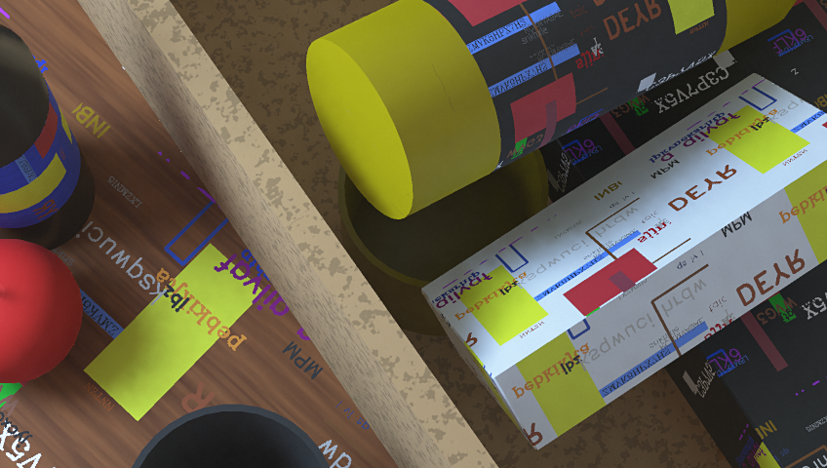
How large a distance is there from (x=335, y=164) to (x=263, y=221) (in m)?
0.138

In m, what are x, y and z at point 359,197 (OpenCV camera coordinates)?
(-0.025, -0.017, 0.851)

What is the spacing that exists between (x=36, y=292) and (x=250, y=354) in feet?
0.350

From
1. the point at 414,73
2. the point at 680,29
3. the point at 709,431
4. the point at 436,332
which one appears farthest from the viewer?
the point at 436,332

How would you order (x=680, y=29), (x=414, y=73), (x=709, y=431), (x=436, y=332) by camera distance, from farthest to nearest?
(x=436, y=332), (x=709, y=431), (x=680, y=29), (x=414, y=73)

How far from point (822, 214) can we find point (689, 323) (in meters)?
0.066

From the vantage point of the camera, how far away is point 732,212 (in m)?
0.684

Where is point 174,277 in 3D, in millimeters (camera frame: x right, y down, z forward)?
(-113, 21, 855)

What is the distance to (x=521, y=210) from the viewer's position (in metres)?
0.858

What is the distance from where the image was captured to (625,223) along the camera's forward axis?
714mm

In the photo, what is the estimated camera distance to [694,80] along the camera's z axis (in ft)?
2.600

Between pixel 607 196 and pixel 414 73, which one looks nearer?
pixel 414 73

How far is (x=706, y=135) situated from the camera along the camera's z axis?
0.740m

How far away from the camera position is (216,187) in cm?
82.7

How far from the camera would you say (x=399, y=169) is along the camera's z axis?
0.673 m

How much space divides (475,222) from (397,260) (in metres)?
0.041

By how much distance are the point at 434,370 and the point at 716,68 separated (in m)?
0.189

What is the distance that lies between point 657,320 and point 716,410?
0.092 meters

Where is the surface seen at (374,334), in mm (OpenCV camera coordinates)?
(-15, 37, 671)

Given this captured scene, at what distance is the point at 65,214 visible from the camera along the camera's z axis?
0.833 metres

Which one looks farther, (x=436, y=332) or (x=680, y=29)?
(x=436, y=332)

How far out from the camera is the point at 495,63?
0.672 m
